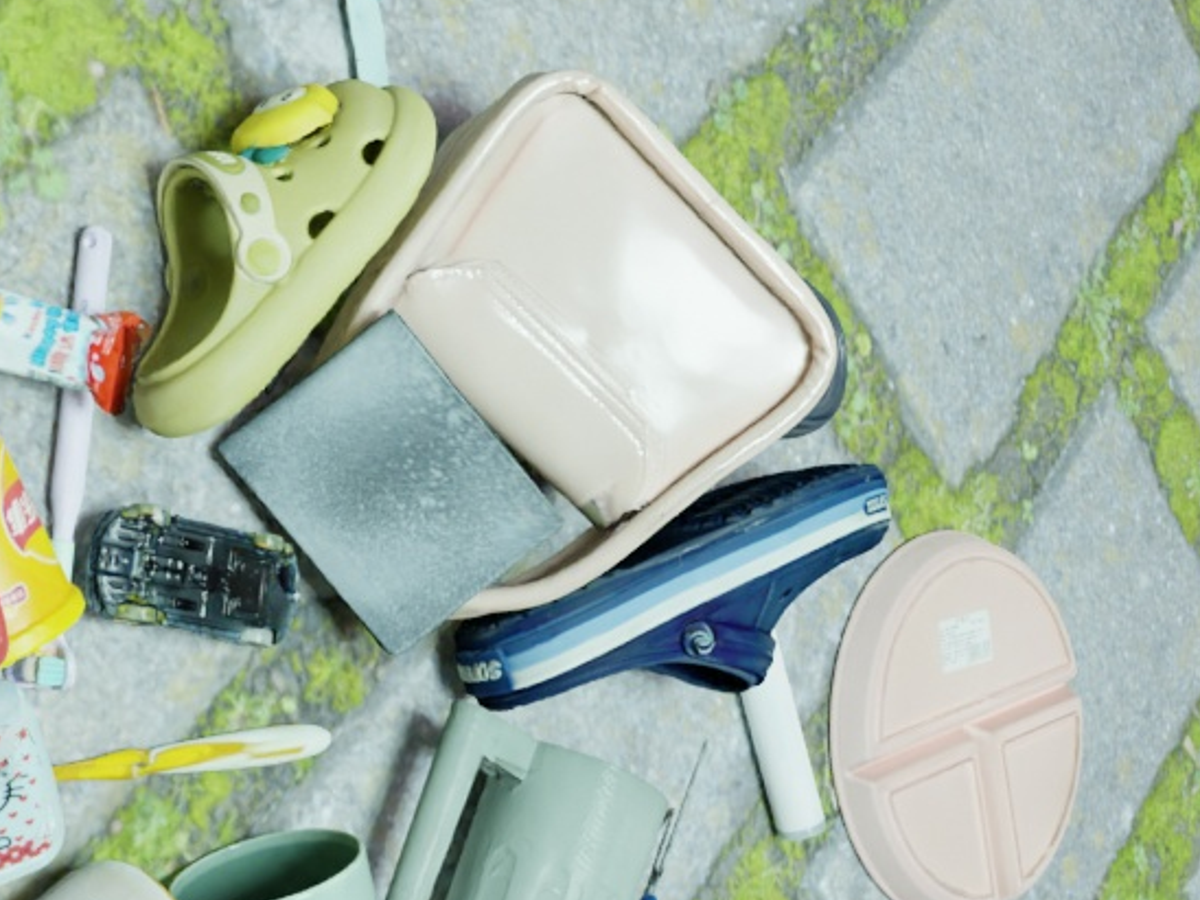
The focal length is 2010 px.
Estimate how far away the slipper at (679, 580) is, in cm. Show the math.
Edges: (478, 704), (888, 489)
Physical size across the line of sight ≈ 22.0 cm
Apparent size = √((888 − 478)² + (704 − 489)²) = 463 px
Distance = focal length × physical size / apparent size = 2010 × 22.0 / 463 = 95.5 cm
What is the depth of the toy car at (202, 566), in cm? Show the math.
Edges: (85, 552), (296, 601)
Physical size across the line of sight ≈ 8.9 cm
Apparent size = √((296 − 85)² + (601 − 552)²) = 217 px
Distance = focal length × physical size / apparent size = 2010 × 8.9 / 217 = 82.4 cm
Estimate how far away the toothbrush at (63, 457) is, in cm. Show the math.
Edges: (86, 225), (42, 689)
Physical size across the line of sight ≈ 18.5 cm
Apparent size = √((86 − 42)² + (689 − 225)²) = 466 px
Distance = focal length × physical size / apparent size = 2010 × 18.5 / 466 = 79.8 cm
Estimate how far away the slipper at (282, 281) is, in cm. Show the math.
Edges: (404, 87), (133, 421)
Physical size across the line of sight ≈ 17.6 cm
Apparent size = √((404 − 133)² + (421 − 87)²) = 430 px
Distance = focal length × physical size / apparent size = 2010 × 17.6 / 430 = 82.3 cm
